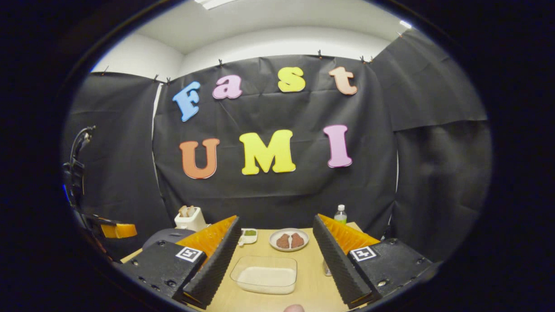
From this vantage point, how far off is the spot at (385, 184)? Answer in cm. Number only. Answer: 80.2
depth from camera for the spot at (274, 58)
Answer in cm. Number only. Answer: 94.7
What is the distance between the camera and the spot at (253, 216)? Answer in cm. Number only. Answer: 90.8
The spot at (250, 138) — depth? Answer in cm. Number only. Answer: 94.6
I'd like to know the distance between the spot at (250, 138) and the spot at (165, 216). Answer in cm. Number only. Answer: 94.2
